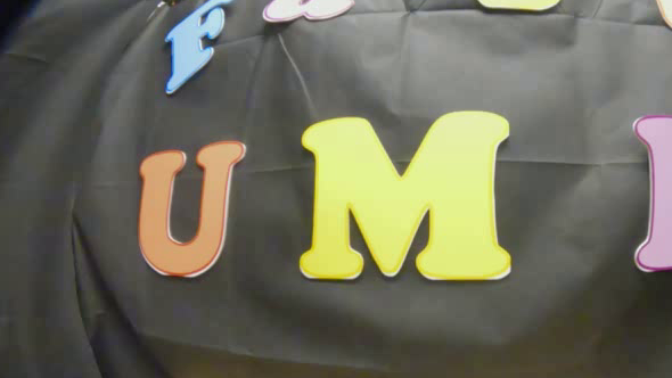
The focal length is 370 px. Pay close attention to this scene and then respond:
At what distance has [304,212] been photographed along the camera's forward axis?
670 millimetres

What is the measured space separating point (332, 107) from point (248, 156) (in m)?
0.202

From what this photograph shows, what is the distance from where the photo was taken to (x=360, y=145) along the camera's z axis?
0.644 meters

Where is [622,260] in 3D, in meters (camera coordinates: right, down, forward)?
(0.440, 0.116, 0.431)

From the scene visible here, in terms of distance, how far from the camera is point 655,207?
41.6 centimetres

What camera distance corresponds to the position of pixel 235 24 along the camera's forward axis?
85.1 centimetres

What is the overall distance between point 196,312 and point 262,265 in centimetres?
22.6

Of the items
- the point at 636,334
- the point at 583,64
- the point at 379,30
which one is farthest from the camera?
the point at 379,30

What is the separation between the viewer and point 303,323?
0.624 m

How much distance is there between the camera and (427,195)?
57.8 centimetres

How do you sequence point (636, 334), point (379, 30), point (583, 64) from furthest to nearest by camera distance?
point (379, 30)
point (583, 64)
point (636, 334)

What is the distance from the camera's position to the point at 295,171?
0.695m

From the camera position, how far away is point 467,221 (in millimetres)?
545

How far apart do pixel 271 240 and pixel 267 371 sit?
291 mm

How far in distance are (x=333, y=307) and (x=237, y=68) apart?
63.5cm

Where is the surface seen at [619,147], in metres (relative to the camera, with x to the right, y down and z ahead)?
(0.448, -0.101, 0.470)

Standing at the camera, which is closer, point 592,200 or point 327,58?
point 592,200

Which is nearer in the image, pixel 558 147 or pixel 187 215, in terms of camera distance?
pixel 558 147

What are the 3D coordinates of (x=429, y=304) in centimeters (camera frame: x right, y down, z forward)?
(14.4, 20.8, 54.1)

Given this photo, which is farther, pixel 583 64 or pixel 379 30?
pixel 379 30

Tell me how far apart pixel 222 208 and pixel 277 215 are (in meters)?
0.142

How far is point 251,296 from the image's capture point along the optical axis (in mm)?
683

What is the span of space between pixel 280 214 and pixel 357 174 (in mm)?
171
